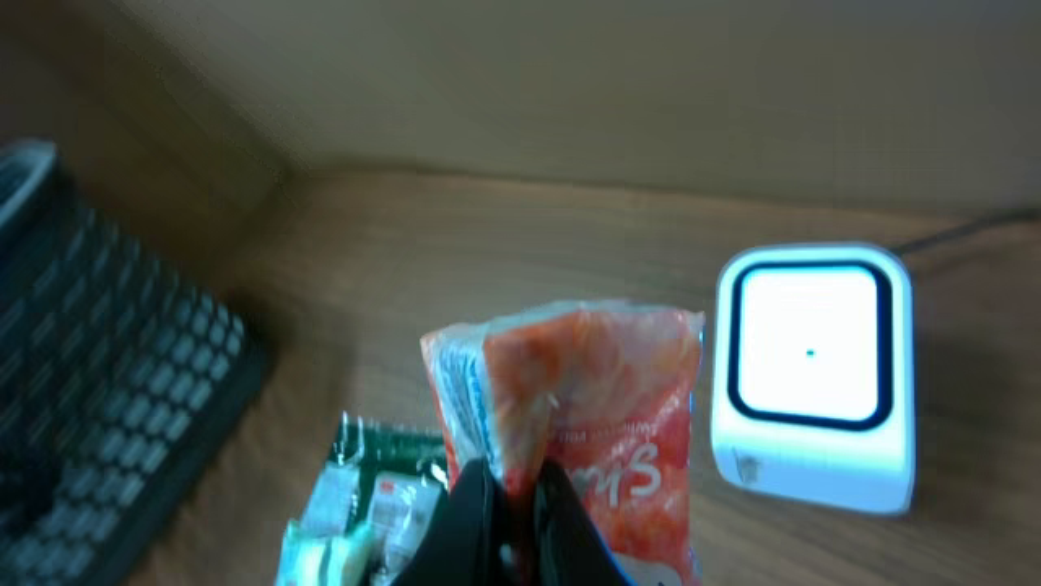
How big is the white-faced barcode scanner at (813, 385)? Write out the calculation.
Physical size: about 13.6 cm
Endpoints: (813, 244), (813, 502)
Apparent size = 502 - 244 = 258 px
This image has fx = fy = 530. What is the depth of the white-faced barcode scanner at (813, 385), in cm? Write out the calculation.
Distance from the camera = focal length * physical size / apparent size = 530 * 13.6 / 258 = 27.9 cm
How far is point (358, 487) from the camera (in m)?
0.43
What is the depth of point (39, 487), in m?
0.46
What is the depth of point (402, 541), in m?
0.38
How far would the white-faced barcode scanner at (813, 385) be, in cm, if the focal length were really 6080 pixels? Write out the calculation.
Distance from the camera = focal length * physical size / apparent size = 6080 * 13.6 / 258 = 320.5 cm
